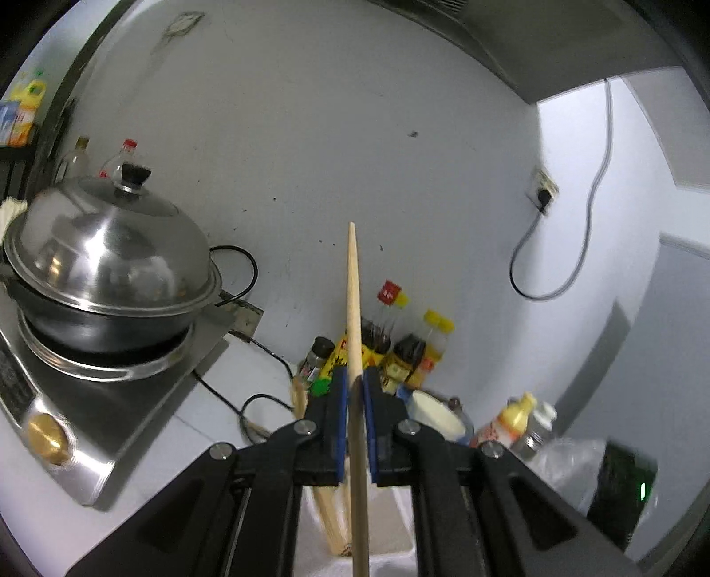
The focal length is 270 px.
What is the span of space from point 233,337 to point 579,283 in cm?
91.5

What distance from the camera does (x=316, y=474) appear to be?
62mm

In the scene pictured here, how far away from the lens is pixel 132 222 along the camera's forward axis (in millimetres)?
194

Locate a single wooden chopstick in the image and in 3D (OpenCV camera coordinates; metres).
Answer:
(354, 311), at (0.002, 0.005, 0.155)

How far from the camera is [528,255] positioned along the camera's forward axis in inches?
21.49

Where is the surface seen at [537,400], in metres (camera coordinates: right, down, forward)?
(0.598, 0.317, 0.680)

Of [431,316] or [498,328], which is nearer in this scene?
[431,316]

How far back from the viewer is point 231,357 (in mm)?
471

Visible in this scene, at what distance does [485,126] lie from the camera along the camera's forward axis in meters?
0.45

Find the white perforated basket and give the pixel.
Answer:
(386, 564)

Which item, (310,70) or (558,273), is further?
(558,273)

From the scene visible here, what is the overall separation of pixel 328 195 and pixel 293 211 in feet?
0.24

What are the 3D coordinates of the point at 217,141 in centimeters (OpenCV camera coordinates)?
(-27.1, -32.5, 43.2)

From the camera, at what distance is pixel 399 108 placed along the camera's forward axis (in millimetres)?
439

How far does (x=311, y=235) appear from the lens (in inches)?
20.01

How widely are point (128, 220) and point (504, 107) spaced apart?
28.72 inches

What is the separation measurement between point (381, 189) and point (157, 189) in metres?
0.48

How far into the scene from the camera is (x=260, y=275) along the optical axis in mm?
524

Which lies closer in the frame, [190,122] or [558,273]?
[190,122]
